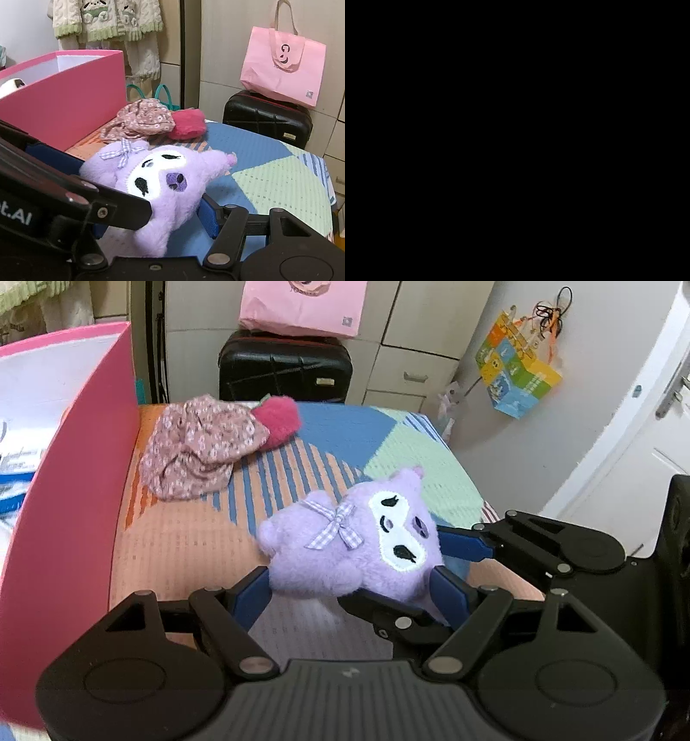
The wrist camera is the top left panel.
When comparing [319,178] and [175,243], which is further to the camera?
[319,178]

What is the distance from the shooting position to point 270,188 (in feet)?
0.735

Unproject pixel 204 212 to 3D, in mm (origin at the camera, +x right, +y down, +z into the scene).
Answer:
(20, 44, 126)

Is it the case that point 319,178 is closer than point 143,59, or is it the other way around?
point 319,178

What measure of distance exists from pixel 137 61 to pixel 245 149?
1.061 metres

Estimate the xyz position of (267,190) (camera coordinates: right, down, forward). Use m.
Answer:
(0.109, 0.054, 0.223)

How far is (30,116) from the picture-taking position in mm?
209

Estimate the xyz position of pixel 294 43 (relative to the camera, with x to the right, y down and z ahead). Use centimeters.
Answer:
(47.2, -37.0, 66.1)

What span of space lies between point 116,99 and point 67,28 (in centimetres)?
64.4

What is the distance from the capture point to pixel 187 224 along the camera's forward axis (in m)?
0.185

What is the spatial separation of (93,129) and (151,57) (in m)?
0.983

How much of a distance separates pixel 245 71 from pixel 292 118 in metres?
0.256

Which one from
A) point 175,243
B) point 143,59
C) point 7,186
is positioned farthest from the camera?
point 143,59

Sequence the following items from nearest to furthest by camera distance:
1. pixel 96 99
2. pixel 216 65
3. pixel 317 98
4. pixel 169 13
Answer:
pixel 96 99
pixel 317 98
pixel 216 65
pixel 169 13

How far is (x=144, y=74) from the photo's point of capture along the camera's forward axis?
121.9 cm

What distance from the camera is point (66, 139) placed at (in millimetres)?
273

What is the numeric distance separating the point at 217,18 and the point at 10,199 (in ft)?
3.322

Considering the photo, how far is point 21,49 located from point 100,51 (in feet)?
3.989

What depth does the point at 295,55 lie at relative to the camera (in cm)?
66.6

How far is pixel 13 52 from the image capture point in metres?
1.035

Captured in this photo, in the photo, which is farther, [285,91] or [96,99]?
[285,91]

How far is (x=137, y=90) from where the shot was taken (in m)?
1.133

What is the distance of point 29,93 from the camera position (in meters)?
0.200
